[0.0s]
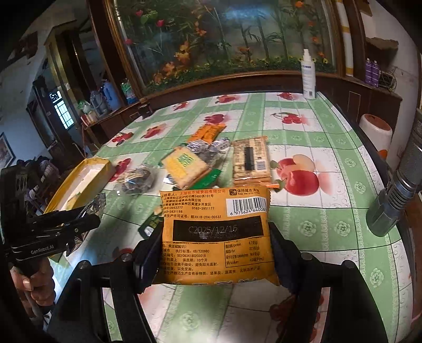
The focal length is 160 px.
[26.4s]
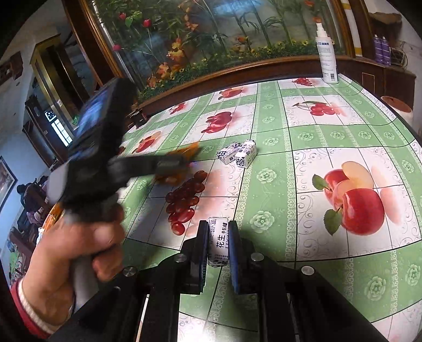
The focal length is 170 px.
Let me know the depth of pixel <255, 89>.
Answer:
0.410 m
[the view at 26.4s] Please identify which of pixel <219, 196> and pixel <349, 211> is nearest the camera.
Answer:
pixel <349, 211>
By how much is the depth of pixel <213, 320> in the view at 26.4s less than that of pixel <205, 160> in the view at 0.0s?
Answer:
0.166 m
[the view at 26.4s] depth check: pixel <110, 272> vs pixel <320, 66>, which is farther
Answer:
pixel <320, 66>
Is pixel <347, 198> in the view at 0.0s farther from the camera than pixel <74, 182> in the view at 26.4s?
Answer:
yes
